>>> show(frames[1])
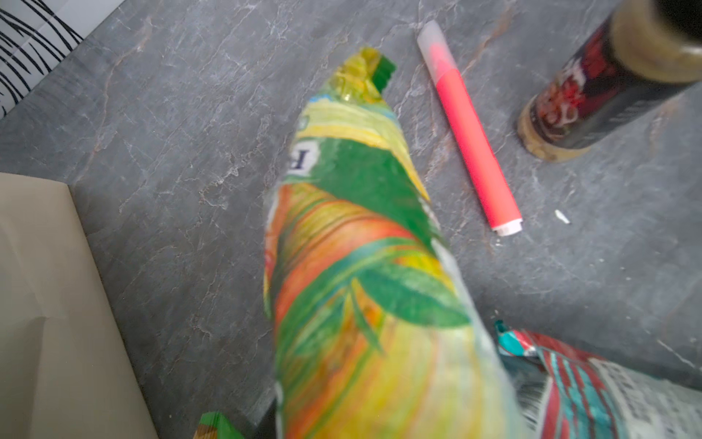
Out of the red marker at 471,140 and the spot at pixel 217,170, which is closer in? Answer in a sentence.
The red marker at 471,140 is the nearer one.

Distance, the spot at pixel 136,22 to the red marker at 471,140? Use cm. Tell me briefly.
About 32.2 centimetres.

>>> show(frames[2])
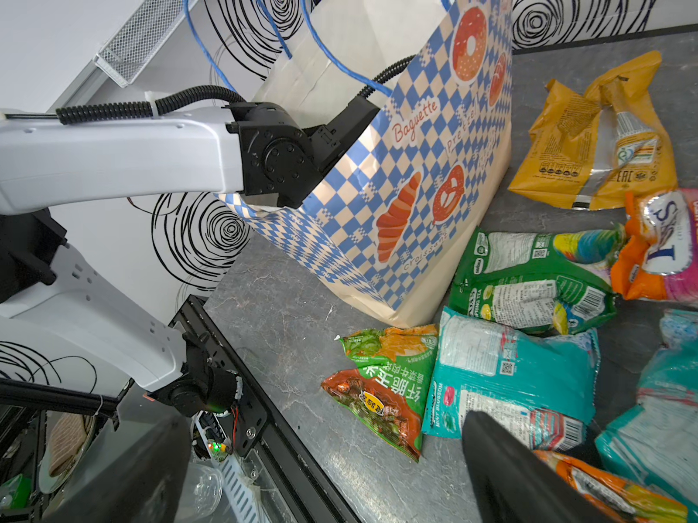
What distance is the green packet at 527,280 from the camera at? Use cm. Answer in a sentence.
It's 31.5 centimetres away.

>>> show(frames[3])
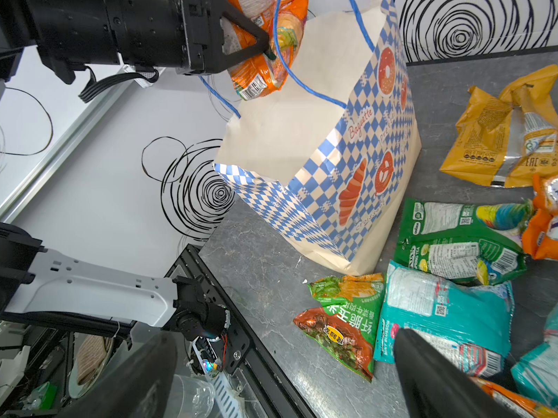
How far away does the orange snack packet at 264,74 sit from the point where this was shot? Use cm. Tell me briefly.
Around 28.1 centimetres.

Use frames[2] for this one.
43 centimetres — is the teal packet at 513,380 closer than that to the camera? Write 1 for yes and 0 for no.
1

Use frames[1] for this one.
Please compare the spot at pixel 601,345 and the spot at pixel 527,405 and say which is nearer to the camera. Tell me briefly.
Should be the spot at pixel 527,405.

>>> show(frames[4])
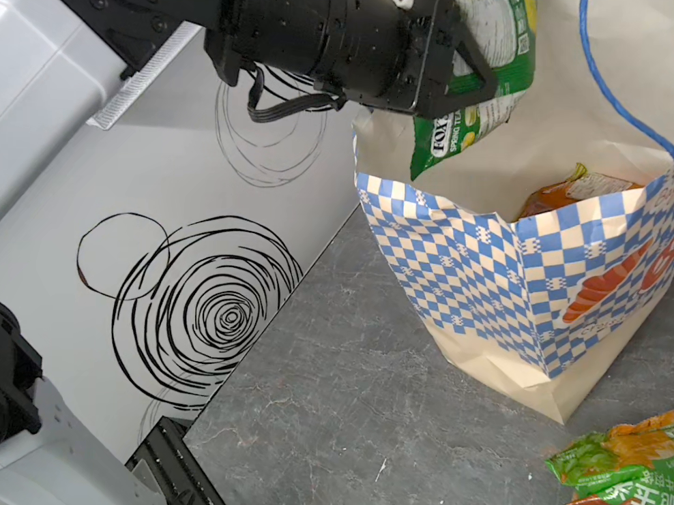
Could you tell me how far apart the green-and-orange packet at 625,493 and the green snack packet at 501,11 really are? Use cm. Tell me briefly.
Straight line: 33.5 centimetres.

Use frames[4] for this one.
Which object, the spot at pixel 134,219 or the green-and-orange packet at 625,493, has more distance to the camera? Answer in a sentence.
The spot at pixel 134,219 is the more distant one.

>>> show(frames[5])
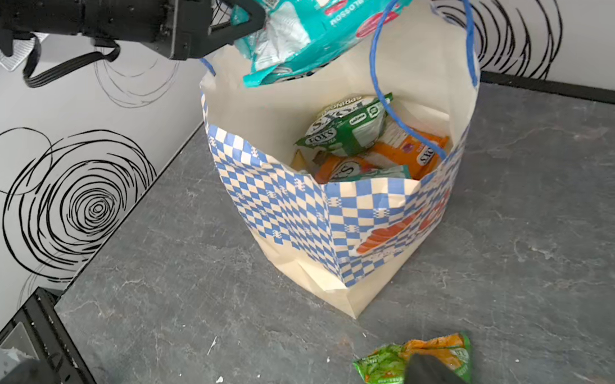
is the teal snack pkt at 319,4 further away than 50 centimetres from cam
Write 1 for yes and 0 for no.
0

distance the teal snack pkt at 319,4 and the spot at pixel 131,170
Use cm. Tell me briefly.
62.3 centimetres

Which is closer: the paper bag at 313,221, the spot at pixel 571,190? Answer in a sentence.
The paper bag at 313,221 is closest.

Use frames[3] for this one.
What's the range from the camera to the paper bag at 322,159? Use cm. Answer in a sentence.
The paper bag at 322,159 sits about 22.5 centimetres away.

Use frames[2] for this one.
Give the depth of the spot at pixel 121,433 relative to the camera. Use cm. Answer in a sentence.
The depth is 58.5 centimetres.

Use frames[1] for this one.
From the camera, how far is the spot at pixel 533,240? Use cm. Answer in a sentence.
Its depth is about 14.0 centimetres.

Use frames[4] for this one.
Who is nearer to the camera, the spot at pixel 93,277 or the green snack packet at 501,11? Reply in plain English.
The green snack packet at 501,11, by the look of it.

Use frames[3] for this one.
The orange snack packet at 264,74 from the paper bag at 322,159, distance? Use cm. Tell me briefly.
~13.5 centimetres

